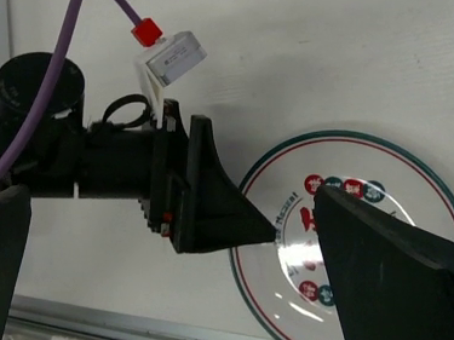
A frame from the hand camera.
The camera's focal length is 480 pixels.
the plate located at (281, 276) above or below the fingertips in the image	below
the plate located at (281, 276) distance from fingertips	317 millimetres
